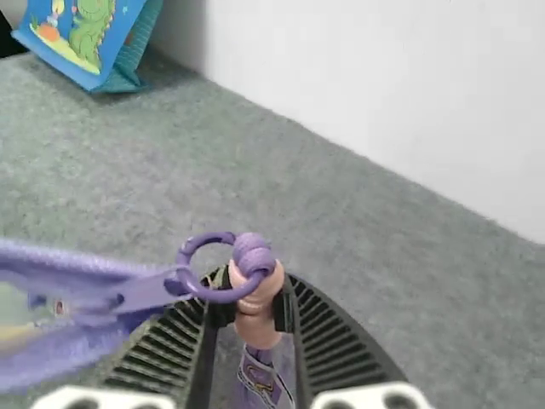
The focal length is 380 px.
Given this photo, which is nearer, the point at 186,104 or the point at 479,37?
the point at 479,37

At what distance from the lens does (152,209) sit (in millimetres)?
362

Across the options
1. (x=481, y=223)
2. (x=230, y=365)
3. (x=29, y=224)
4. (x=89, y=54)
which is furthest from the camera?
(x=89, y=54)

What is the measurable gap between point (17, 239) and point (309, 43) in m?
0.354

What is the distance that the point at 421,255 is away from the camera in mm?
364

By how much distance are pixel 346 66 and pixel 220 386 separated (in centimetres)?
34.5

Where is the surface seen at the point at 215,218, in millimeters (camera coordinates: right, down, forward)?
(-62, 13, 364)

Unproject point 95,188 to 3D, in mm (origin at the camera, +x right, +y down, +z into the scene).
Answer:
(-178, -16, 372)

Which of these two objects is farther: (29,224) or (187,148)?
(187,148)

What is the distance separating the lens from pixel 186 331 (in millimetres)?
97

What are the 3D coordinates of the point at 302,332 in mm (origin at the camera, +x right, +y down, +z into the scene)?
(6, 33, 98)

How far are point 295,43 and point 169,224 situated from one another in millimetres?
262

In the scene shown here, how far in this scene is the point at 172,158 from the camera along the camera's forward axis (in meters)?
0.420

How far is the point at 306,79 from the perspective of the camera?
18.46 inches

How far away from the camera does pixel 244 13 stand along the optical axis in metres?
0.475

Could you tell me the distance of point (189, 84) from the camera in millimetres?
542

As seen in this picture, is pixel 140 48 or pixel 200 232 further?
pixel 140 48

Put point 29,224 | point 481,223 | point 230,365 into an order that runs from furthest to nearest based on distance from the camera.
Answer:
point 481,223 → point 29,224 → point 230,365

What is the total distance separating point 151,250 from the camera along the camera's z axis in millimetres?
329

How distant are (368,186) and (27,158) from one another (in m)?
0.357

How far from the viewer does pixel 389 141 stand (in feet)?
1.455

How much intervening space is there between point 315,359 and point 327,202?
0.318 m
